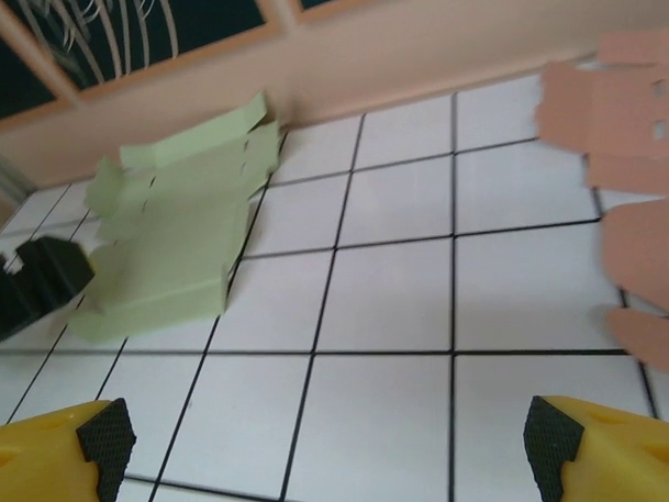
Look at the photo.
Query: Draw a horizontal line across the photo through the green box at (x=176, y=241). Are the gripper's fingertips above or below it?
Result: Below
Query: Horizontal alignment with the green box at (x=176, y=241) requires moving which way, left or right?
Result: Left
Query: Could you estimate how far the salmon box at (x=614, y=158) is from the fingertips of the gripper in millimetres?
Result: Approximately 335 millimetres
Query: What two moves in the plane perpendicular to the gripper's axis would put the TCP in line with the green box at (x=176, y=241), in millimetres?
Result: Left: 160 millimetres, down: 122 millimetres
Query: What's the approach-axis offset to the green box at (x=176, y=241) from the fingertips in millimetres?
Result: Approximately 372 millimetres
